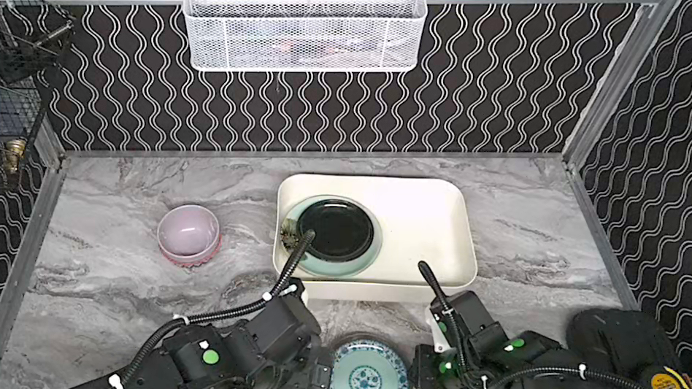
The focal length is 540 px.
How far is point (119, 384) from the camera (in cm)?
49.1
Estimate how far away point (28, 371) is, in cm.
91.3
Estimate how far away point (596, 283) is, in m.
1.027
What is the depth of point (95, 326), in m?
0.972
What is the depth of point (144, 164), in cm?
120.6
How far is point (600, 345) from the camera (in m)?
0.877
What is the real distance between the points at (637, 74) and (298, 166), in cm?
68.7
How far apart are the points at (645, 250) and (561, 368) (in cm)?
58.7
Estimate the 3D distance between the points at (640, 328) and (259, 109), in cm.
81.1
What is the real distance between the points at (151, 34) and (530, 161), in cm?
85.4
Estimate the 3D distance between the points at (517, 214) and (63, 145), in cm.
101.5
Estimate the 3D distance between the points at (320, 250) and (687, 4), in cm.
75.2
